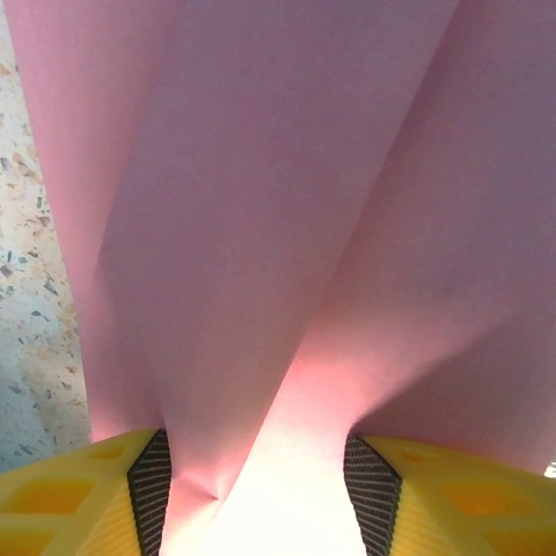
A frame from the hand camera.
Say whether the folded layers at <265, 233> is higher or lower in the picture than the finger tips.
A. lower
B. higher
B. higher
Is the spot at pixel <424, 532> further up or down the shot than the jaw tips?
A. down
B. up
A. down
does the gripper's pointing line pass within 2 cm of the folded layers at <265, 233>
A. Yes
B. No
B. No
